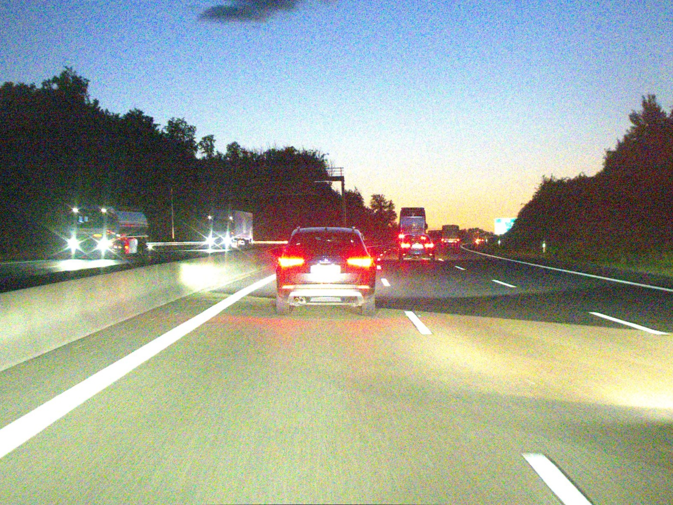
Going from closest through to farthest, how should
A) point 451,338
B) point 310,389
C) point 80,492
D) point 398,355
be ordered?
point 80,492, point 310,389, point 398,355, point 451,338

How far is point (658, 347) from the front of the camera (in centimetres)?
1947

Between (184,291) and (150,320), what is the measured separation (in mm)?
7321

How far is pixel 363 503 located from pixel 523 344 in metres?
11.7

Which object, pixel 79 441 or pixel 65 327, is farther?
pixel 65 327

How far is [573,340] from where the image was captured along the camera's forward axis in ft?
67.5

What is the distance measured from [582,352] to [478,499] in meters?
10.6

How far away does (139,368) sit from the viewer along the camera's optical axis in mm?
15808

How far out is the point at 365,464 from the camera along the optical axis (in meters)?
9.54

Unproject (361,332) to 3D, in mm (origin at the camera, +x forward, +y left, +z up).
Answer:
(22011, -375, -1212)

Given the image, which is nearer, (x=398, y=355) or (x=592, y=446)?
(x=592, y=446)

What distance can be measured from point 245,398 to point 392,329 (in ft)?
30.6

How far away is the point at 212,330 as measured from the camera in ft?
71.8

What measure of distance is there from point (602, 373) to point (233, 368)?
406 cm

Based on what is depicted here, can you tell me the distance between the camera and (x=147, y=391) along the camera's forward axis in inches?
534

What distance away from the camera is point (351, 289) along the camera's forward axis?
75.7 feet

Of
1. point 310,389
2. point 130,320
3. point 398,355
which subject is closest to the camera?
point 310,389

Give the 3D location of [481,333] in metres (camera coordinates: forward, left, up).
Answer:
(21.88, -2.20, -1.23)

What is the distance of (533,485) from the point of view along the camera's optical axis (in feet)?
29.0

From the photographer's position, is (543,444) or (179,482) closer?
(179,482)

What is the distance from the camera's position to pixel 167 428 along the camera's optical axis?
1105 cm

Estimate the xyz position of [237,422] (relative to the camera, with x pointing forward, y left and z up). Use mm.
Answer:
(11607, 801, -1357)

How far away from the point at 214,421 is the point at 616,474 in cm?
357
